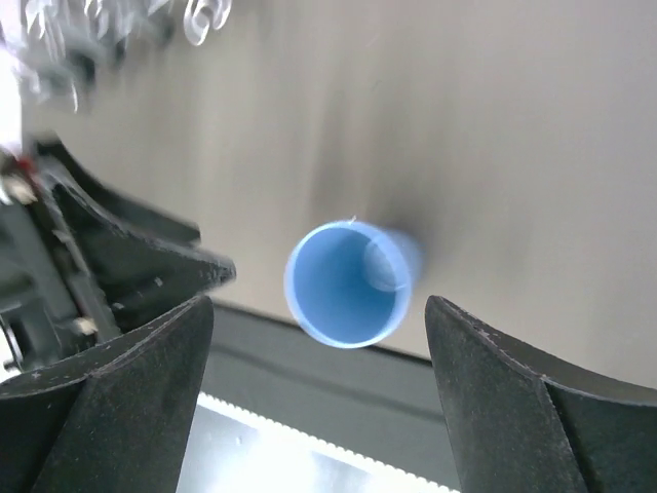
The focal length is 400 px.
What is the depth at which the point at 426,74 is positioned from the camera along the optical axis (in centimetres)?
36.6

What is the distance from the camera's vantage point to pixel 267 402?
469mm

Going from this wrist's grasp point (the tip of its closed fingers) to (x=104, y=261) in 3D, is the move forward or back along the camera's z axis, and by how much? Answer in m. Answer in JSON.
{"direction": "forward", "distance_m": 0.066}

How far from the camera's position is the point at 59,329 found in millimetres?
218

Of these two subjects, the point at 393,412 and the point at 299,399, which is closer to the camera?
the point at 393,412

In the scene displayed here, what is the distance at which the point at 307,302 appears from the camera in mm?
303

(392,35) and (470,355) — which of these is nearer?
(470,355)

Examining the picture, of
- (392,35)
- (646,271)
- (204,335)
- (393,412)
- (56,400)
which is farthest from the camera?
(393,412)

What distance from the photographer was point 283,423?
0.462 meters

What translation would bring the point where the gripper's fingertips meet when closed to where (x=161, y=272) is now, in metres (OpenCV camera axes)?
(-0.094, -0.007, 0.086)

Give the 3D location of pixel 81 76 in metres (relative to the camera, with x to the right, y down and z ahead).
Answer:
(-0.274, -0.192, 0.441)

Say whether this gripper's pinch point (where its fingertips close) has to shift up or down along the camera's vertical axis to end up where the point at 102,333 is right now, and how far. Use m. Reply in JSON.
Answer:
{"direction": "down", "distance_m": 0.024}

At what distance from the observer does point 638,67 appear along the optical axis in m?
0.303

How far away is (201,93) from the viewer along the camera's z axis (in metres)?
0.469

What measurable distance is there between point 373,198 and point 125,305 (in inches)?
9.72

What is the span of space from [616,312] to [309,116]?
0.330 meters

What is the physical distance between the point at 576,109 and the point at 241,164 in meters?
0.328

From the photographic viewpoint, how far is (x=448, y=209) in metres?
0.370

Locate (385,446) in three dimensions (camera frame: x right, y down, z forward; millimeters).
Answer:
(59, 203, 414)

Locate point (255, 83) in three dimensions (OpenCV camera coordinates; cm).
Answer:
(-8.0, -18.2, 43.9)

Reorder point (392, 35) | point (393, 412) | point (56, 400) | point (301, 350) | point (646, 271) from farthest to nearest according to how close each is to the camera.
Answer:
1. point (301, 350)
2. point (393, 412)
3. point (392, 35)
4. point (646, 271)
5. point (56, 400)

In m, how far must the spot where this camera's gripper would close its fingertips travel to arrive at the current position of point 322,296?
0.174

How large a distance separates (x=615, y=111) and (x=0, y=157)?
41.5 centimetres

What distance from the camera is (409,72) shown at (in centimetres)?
37.2

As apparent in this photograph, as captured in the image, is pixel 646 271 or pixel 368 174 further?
pixel 368 174

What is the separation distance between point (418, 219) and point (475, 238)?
0.055m
